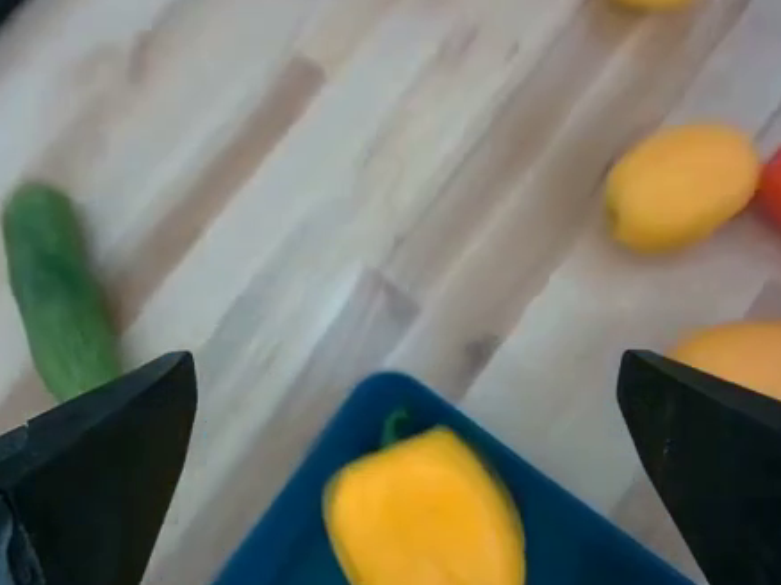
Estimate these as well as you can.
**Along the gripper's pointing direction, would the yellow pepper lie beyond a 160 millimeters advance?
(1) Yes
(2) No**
2

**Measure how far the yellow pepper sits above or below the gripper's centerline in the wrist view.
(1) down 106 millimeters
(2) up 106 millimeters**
1

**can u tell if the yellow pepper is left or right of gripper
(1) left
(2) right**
2

